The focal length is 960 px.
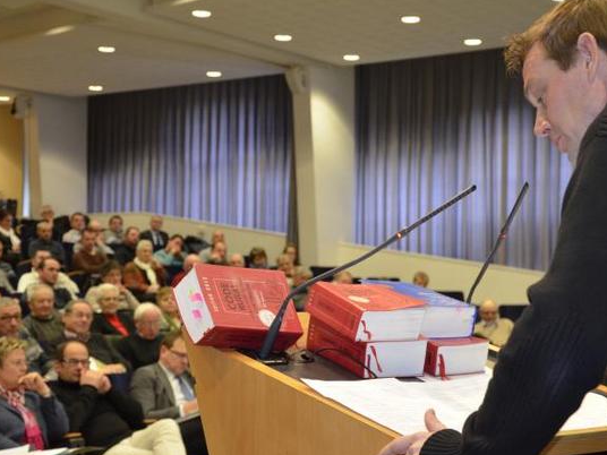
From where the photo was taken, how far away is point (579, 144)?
127cm

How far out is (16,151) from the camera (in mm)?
17335

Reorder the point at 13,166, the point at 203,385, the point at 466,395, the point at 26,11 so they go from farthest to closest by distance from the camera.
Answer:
the point at 13,166 → the point at 26,11 → the point at 203,385 → the point at 466,395

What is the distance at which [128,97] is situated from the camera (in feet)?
51.6

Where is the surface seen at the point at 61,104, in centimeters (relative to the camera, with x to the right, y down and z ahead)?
(-392, -199, 1571)

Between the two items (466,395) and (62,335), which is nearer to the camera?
(466,395)

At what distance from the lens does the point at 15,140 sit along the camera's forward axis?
56.8 feet

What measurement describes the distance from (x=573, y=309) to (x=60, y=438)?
4.13 m

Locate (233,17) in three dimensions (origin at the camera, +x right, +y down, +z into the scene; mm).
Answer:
(-670, -2023, 9314)

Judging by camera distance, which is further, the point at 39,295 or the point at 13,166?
the point at 13,166

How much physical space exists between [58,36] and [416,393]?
9.92m

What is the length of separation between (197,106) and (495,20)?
22.1ft

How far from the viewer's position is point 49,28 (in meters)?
10.6

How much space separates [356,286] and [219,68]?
10910mm

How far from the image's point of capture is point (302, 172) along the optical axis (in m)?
12.2

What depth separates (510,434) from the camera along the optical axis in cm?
111

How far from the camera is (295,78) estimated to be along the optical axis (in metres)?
11.9

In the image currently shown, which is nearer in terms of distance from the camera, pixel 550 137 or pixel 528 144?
pixel 550 137

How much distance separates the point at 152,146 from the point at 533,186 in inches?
264

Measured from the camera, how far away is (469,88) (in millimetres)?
11824

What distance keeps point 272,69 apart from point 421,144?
2147 mm

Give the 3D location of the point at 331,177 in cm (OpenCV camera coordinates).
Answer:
(36, -65, 1237)

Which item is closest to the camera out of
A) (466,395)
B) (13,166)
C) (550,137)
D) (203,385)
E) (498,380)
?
(498,380)
